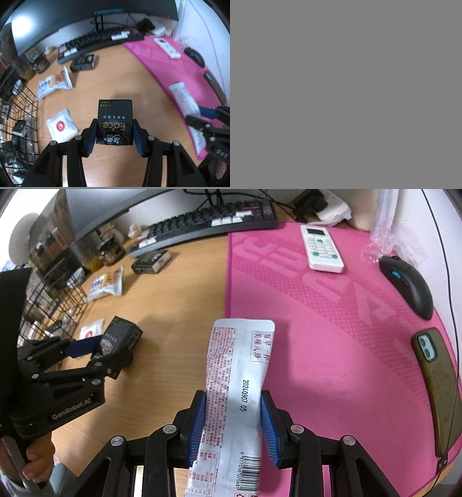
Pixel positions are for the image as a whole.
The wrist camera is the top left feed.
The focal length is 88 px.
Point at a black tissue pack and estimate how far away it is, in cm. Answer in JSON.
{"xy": [115, 122], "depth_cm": 10.8}
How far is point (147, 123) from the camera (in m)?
0.141
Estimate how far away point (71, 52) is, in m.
0.230
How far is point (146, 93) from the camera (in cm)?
16.9
